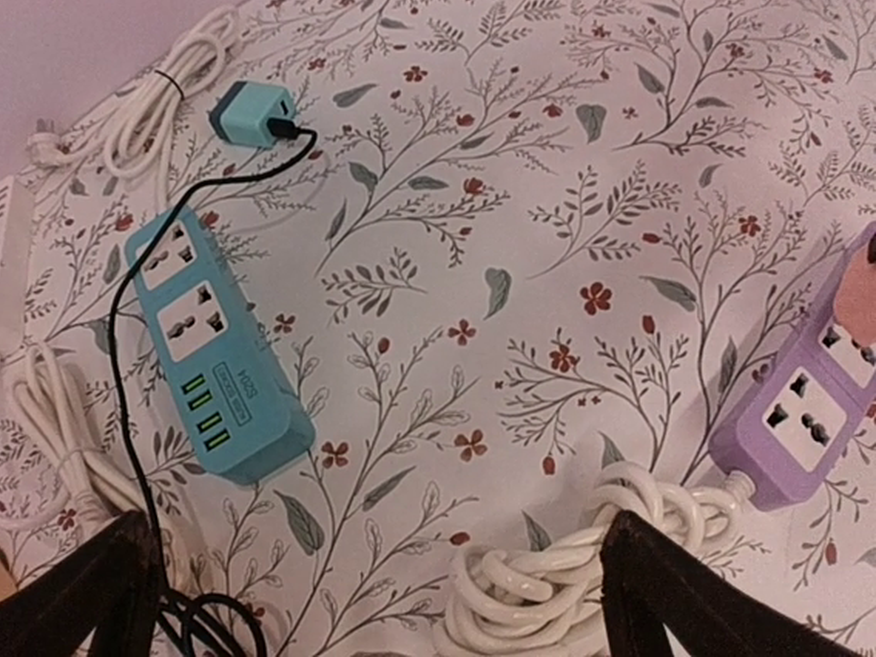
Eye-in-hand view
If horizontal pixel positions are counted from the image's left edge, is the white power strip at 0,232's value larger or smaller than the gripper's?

smaller

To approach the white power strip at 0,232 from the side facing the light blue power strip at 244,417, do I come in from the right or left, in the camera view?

right

